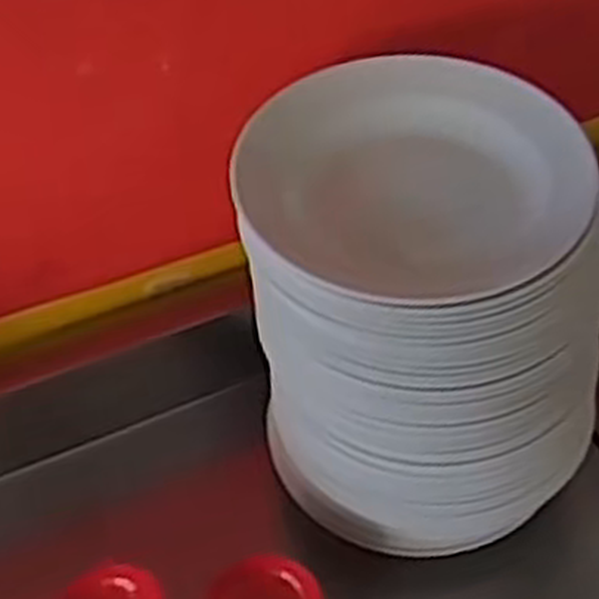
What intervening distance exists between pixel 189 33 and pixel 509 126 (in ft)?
0.711

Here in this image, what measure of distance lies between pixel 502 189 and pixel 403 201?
2.47 inches

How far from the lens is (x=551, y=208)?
0.675m

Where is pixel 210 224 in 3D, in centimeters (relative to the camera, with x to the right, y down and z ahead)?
(-6.2, -5.3, 80.3)

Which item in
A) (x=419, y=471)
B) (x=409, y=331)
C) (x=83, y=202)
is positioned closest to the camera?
(x=409, y=331)

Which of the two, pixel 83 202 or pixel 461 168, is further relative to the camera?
pixel 83 202

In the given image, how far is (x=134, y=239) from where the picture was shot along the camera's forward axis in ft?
2.639

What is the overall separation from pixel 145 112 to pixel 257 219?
0.448 feet

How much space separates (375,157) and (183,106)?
0.449 ft

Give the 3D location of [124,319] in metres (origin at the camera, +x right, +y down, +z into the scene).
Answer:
(-0.134, 0.015, 0.892)

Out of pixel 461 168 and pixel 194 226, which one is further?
pixel 194 226

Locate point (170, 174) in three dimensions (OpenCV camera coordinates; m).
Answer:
(-0.087, -0.085, 0.781)

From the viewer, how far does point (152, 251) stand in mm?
814

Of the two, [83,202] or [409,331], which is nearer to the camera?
[409,331]

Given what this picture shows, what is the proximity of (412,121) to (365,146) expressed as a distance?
36 mm

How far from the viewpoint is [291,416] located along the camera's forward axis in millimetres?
735

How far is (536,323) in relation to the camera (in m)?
0.639

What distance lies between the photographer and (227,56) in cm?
75.7

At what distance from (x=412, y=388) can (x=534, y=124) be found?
0.191 m

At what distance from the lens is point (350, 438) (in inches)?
27.63

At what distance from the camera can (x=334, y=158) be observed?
0.719m

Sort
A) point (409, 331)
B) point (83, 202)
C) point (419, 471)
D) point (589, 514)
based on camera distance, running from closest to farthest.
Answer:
point (409, 331), point (419, 471), point (83, 202), point (589, 514)

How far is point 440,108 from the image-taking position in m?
0.726
